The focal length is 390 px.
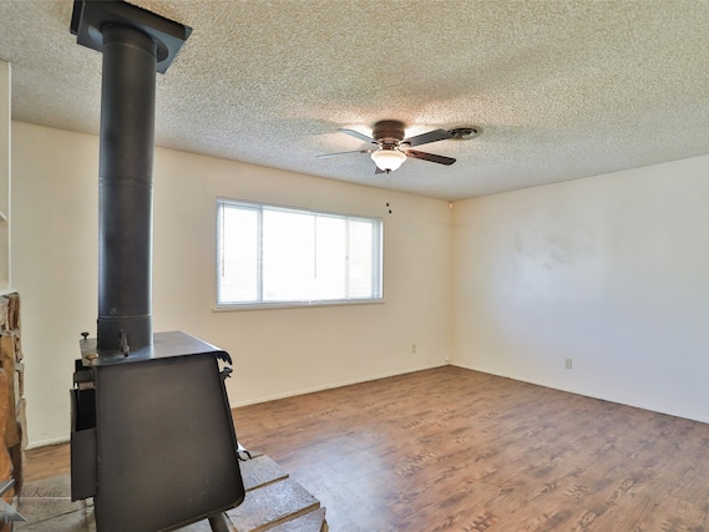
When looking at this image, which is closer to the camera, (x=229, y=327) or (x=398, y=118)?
(x=398, y=118)

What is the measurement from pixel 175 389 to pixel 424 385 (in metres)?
3.57

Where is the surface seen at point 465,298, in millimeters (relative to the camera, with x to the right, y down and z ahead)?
(1635, 476, 5670)

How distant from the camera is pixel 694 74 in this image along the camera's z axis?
81.9 inches

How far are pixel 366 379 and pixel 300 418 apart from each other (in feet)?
4.58

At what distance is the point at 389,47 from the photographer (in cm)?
192

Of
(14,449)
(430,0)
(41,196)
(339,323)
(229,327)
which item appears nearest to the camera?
(430,0)

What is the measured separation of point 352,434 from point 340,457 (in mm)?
404

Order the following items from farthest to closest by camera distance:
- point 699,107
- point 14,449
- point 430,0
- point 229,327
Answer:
point 229,327 → point 699,107 → point 14,449 → point 430,0

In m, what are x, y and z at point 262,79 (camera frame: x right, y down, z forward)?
(-0.53, -1.07, 2.25)

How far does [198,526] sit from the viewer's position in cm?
175

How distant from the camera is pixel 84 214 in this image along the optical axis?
10.5 feet

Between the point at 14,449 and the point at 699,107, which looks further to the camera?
the point at 699,107

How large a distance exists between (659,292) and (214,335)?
4396 mm

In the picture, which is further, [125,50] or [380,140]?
[380,140]

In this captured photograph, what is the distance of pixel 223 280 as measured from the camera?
388 cm

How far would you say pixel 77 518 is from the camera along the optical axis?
178 centimetres

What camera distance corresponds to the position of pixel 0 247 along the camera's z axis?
227cm

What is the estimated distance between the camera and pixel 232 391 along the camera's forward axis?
3.84 metres

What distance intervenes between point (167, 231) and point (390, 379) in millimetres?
3087

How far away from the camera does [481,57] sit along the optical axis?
6.48 ft

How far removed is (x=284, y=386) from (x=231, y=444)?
2.59m

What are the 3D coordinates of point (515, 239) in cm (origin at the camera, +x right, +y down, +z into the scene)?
(212, -34, 506)
